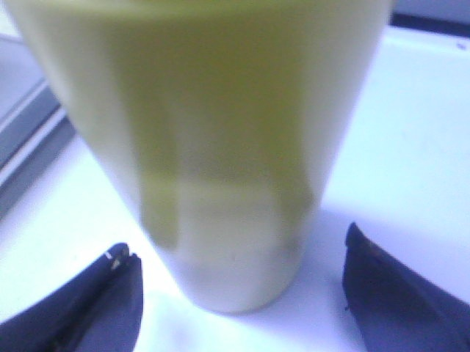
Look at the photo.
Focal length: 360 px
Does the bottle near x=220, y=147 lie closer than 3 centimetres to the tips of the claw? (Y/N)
N

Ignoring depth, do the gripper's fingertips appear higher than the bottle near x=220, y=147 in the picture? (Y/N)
N

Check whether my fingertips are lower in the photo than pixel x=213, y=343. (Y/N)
N

